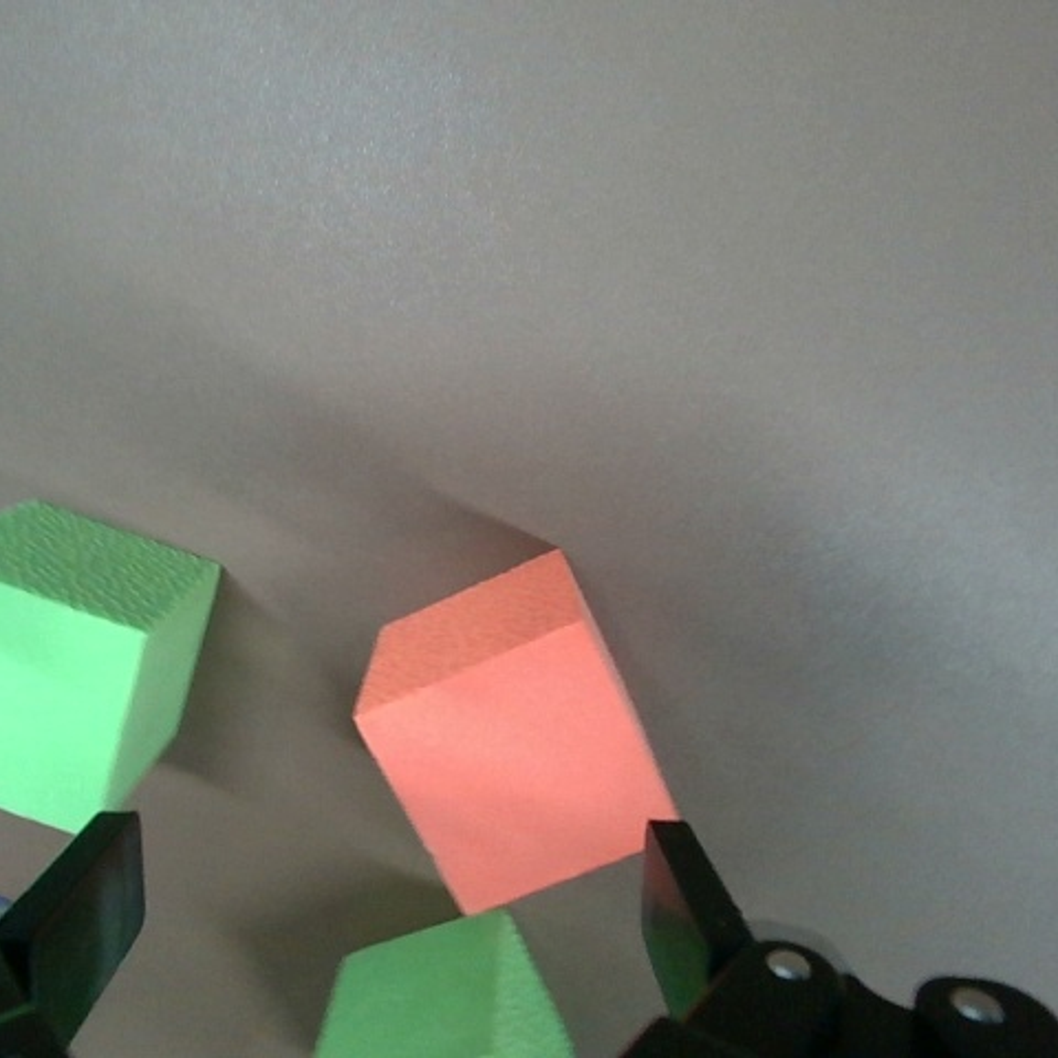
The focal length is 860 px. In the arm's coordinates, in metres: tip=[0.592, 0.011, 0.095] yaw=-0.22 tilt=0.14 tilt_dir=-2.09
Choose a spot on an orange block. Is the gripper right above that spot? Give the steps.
Orange block: at (497, 717)
Where the gripper would land: (409, 773)
Error right in the image ≈ 0.021 m
Error up in the image ≈ 0.013 m
Image right, in the arm's axes = (cos(yaw), sin(yaw)) = (cos(-0.22), sin(-0.22)) = (0.976, -0.218)
Image up, in the arm's axes = (-sin(yaw), cos(yaw)) = (0.218, 0.976)
Move = error right × image right + error up × image up = 0.021 × (0.976, -0.218) + 0.013 × (0.218, 0.976) = (0.023, 0.008) m
Target = tip + move = (0.592, 0.011) + (0.023, 0.008) = (0.615, 0.019) m
Distance to move = √(0.023² + 0.008²) = 0.024 m
Lined up (within 0.02 m)? 0.024 ≥ 0.02, so no
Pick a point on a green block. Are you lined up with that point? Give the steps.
Green block: at (47, 633)
Where the gripper would land: (409, 773)
Error right in the image ≈ -0.083 m
Error up in the image ≈ 0.035 m
Image right, in the arm's axes = (cos(yaw), sin(yaw)) = (cos(-0.22), sin(-0.22)) = (0.976, -0.218)
Image up, in the arm's axes = (-sin(yaw), cos(yaw)) = (0.218, 0.976)
Move = error right × image right + error up × image up = -0.083 × (0.976, -0.218) + 0.035 × (0.218, 0.976) = (-0.073, 0.052) m
Target = tip + move = (0.592, 0.011) + (-0.073, 0.052) = (0.519, 0.063) m
Distance to move = √((-0.073)² + 0.052²) = 0.090 m
Lined up (within 0.02 m)? 0.090 ≥ 0.02, so no
